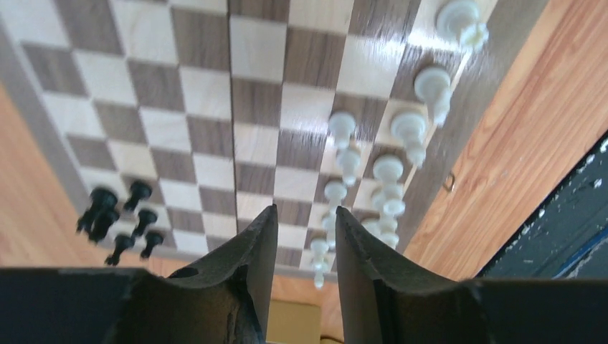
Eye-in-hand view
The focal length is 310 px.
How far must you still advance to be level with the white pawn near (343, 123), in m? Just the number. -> 0.059
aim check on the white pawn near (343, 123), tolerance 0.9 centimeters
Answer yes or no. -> No.
